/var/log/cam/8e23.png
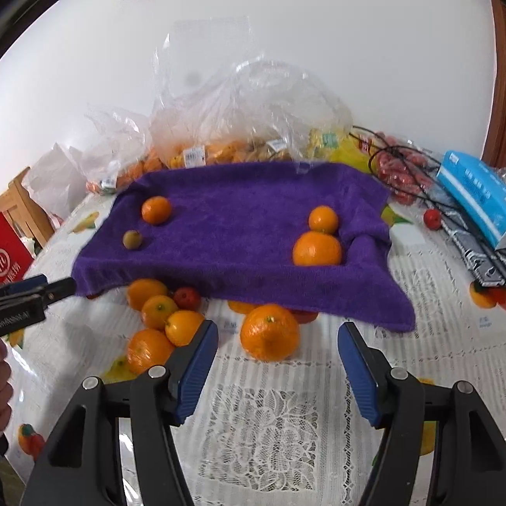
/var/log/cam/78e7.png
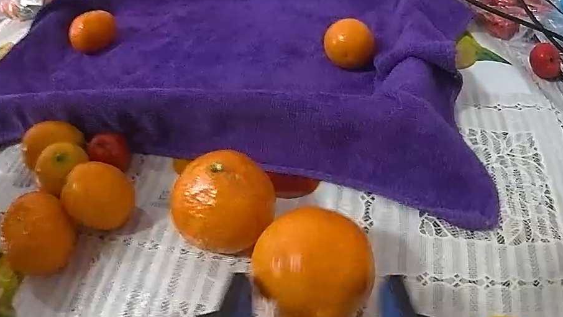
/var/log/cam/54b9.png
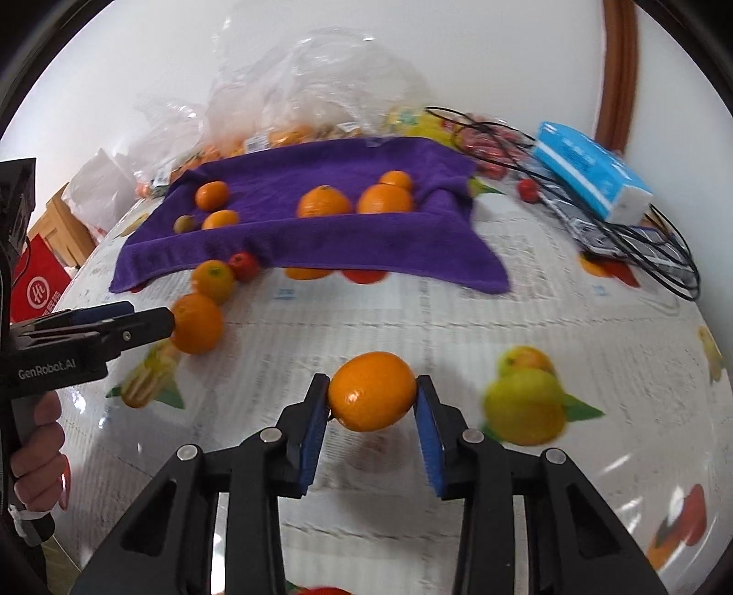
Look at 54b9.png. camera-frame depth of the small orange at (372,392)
The depth is 4.0 inches.

